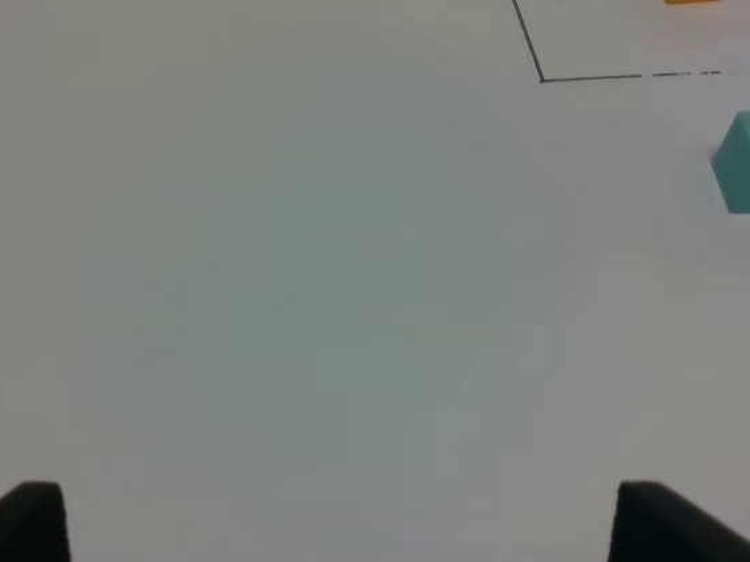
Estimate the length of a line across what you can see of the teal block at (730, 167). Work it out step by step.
Real size ≈ 5.2 cm
Opposite edges: (730, 125), (730, 213)
Apparent size = 213 - 125 = 88 px
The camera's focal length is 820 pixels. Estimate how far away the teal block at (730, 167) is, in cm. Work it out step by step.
Distance from the camera = focal length × real size / apparent size = 820 × 5.2 / 88 = 48.5 cm
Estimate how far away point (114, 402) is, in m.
0.38
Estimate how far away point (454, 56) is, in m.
0.56
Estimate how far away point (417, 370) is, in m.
0.39
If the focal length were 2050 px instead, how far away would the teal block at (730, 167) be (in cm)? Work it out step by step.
Distance from the camera = focal length × real size / apparent size = 2050 × 5.2 / 88 = 121.1 cm
